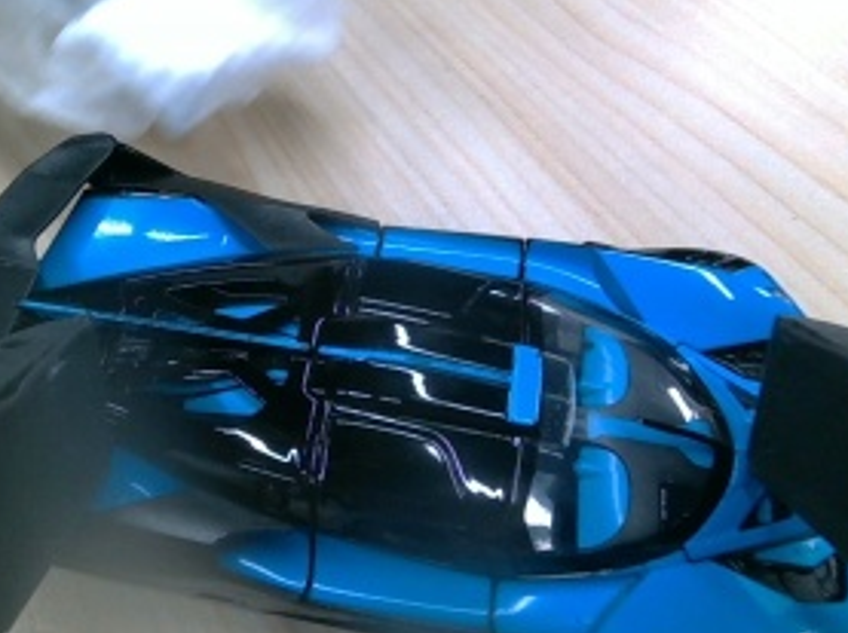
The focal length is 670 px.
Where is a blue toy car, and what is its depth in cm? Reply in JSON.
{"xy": [433, 414], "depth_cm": 8.8}
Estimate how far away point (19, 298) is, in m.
0.105
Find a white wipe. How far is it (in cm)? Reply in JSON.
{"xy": [117, 44], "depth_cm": 11.7}
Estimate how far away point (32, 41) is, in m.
0.125
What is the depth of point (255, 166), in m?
0.156
